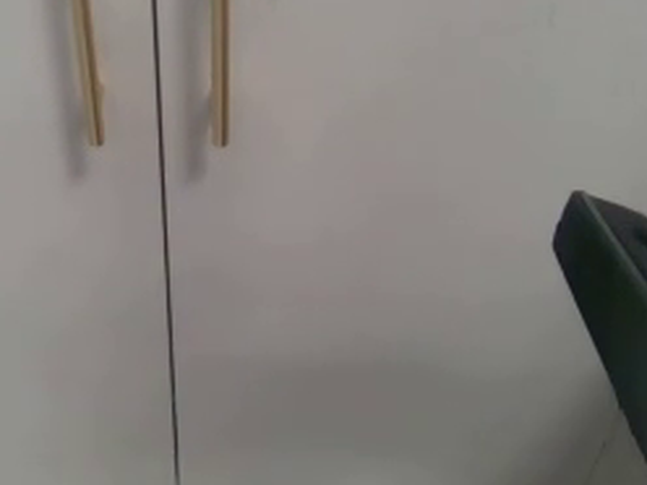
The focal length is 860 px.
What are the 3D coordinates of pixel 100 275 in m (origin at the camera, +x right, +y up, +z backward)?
(-0.170, -0.026, -0.613)

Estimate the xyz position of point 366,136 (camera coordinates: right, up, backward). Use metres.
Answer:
(0.024, 0.068, -0.565)

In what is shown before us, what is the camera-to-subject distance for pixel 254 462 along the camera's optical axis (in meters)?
0.780

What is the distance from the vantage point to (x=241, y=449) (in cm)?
76.6

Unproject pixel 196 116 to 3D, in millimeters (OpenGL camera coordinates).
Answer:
(-84, 81, -539)

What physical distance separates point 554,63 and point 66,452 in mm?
523

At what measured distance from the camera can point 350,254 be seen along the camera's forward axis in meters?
0.629

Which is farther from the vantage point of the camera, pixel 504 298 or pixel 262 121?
pixel 504 298

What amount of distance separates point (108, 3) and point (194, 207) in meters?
0.158

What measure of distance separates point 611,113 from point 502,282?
0.501 feet

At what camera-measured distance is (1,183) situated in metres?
0.551

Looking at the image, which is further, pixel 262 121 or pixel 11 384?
pixel 11 384

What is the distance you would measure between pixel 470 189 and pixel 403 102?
8.9 centimetres

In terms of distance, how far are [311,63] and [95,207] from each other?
0.180m

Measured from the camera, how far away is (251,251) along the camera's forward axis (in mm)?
616

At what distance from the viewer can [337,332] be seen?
679 millimetres

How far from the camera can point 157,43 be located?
19.89 inches

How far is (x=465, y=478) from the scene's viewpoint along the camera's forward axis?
0.823 m

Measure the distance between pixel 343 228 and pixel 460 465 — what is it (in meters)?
0.315

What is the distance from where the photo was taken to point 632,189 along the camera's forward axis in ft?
2.019
